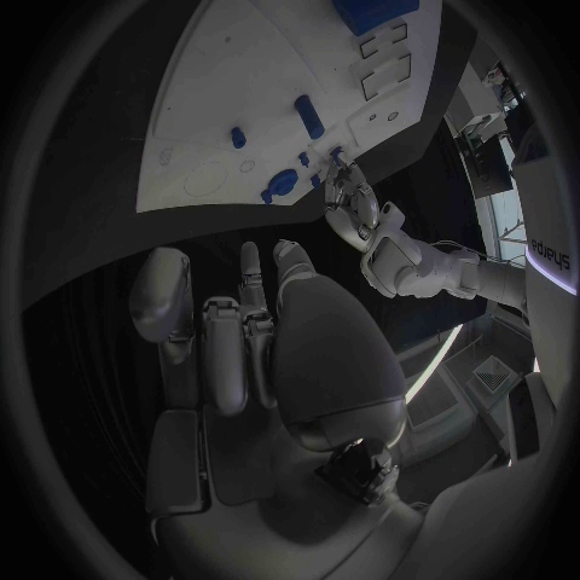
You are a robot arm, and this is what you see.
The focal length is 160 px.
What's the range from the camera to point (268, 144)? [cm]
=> 19.1 centimetres
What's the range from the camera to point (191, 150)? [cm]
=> 14.3 centimetres
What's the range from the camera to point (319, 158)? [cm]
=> 28.8 centimetres
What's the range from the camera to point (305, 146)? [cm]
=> 23.6 centimetres
